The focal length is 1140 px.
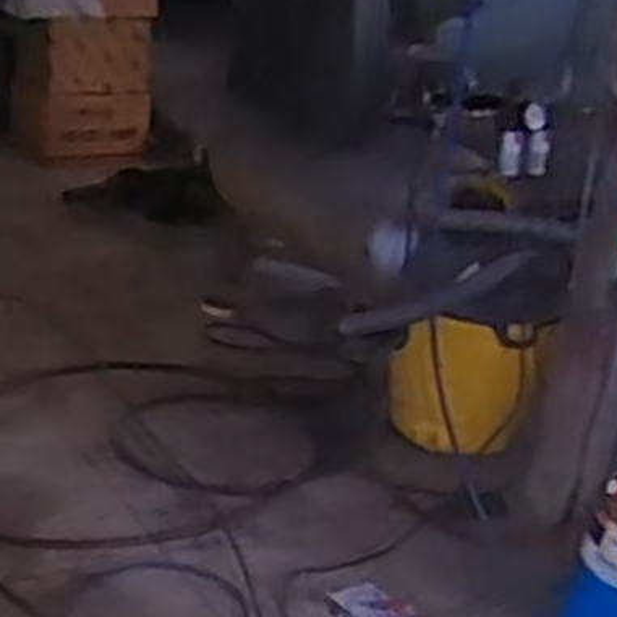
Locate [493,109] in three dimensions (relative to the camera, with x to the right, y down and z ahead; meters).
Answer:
(0.390, -0.418, 2.609)

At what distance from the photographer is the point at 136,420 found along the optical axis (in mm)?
2130

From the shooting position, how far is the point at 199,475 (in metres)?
2.012

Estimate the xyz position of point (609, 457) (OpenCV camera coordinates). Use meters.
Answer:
(0.463, 0.234, 1.808)

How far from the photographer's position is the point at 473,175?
2.549 meters

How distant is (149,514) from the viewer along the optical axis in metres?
1.898

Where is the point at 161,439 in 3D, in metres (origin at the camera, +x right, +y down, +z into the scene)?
(-0.273, 0.242, 2.092)

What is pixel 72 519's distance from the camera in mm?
1824

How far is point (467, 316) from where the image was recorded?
2107 millimetres

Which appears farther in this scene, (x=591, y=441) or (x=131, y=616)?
(x=591, y=441)

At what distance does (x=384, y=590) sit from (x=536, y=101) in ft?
3.977

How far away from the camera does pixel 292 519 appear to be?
1820 mm

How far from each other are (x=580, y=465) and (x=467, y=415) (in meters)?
0.278

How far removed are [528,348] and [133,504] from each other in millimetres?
730

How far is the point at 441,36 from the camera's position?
2.606 m

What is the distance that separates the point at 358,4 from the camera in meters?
2.494

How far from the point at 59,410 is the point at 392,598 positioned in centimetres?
78.4

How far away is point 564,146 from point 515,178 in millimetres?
131

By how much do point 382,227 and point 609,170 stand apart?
699 mm
